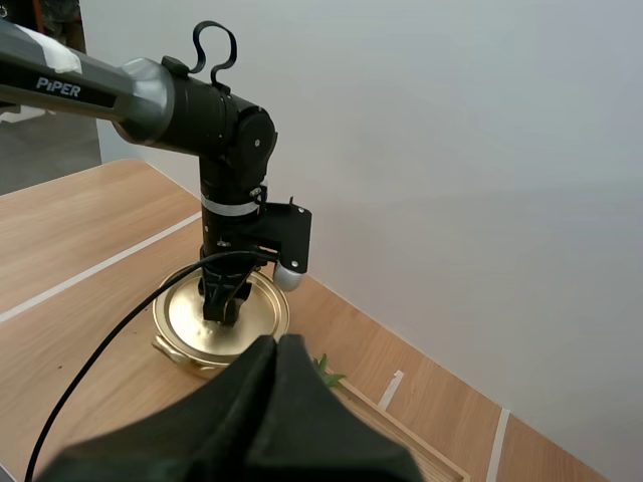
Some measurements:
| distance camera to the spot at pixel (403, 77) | 17.9 inches |
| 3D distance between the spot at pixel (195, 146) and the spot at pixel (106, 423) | 13.0 inches |
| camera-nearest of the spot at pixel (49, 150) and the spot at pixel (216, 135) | The spot at pixel (216, 135) |
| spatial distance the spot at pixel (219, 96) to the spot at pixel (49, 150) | 77.3 inches |
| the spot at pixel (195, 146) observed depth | 12.1 inches |
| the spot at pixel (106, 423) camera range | 16.8 inches |
